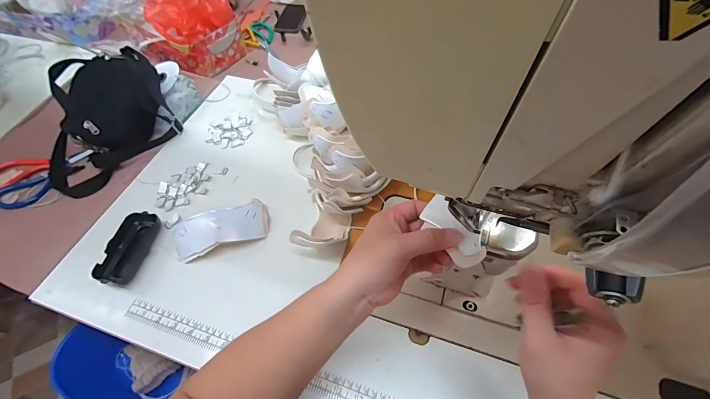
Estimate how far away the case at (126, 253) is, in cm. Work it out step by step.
Edge pixels: (147, 212), (104, 283)
Real span ≈ 12.5 cm
Apparent span = √((147 - 104)² + (283 - 212)²) = 83 px
Focal length ≈ 330 px
Depth = focal length × real span / apparent span = 330 × 12.5 / 83 = 49.7 cm
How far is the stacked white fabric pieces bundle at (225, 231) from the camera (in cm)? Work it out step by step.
Edge pixels: (175, 244), (268, 213)
Real span ≈ 14.7 cm
Apparent span = √((268 - 175)² + (244 - 213)²) = 98 px
Depth = focal length × real span / apparent span = 330 × 14.7 / 98 = 49.5 cm
